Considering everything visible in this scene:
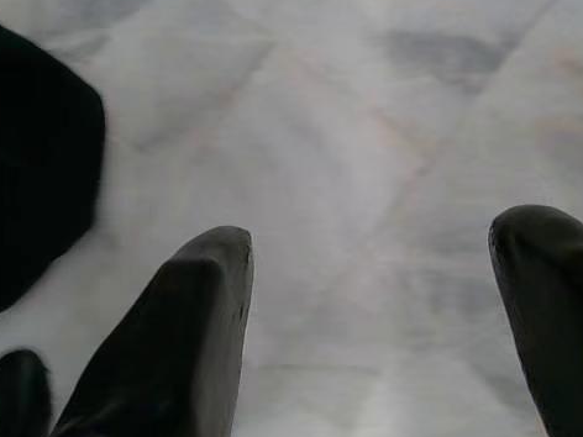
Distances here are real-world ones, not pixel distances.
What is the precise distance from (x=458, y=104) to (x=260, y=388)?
47.5 cm

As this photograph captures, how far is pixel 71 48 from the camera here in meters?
0.713

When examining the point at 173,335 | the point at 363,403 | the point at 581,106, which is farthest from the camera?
the point at 581,106

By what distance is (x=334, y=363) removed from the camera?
0.638m

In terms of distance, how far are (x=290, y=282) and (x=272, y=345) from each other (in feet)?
0.276

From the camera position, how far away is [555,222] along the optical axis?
8.7 cm

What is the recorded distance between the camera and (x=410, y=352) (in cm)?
63.8

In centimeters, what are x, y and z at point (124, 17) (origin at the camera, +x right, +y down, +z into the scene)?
(-23.6, -28.4, 71.0)

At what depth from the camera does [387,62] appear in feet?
2.319

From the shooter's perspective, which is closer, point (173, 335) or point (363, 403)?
point (173, 335)

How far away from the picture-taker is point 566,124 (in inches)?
29.47

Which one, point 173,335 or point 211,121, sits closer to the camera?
point 173,335

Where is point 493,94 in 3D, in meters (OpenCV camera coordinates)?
(0.294, -0.180, 0.721)

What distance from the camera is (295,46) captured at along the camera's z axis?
2.305 ft

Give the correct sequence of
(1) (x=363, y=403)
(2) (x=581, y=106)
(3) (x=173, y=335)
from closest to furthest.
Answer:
1. (3) (x=173, y=335)
2. (1) (x=363, y=403)
3. (2) (x=581, y=106)

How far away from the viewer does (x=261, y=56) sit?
27.51 inches

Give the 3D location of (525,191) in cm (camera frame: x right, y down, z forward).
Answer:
(33.4, -3.8, 70.7)

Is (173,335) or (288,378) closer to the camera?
(173,335)

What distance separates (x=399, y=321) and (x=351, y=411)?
0.424ft

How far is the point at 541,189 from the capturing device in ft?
2.346

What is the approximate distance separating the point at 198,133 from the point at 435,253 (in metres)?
0.361

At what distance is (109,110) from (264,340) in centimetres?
37.7

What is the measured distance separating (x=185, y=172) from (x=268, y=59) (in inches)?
7.65
